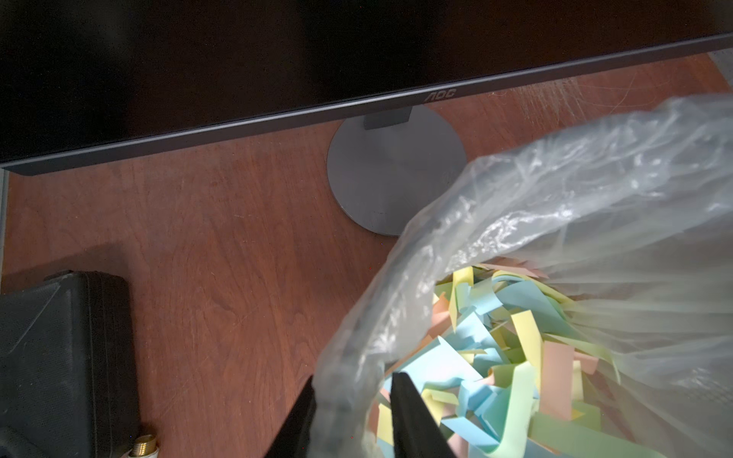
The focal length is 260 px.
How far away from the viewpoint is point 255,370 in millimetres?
301

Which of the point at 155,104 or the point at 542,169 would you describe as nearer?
the point at 542,169

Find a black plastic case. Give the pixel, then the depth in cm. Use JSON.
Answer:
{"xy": [60, 357], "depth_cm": 24.4}

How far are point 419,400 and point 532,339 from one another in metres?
0.154

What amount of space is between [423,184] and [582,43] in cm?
19.4

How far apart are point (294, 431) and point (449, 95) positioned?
0.202 m

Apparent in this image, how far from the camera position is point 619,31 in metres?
0.167

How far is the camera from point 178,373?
29.9cm

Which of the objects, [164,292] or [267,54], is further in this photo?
[164,292]

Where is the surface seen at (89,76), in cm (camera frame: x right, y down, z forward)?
(-13.4, -7.2, 12.6)

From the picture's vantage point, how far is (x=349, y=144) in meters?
0.355

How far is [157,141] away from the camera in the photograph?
0.536 feet

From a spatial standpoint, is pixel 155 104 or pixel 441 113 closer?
pixel 155 104

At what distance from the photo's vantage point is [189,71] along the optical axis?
0.439 feet

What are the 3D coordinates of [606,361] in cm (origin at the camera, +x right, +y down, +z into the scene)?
(17.4, 8.7, 18.2)

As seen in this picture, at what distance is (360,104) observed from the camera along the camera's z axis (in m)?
0.174

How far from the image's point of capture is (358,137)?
35.7cm

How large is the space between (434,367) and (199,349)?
0.277 m
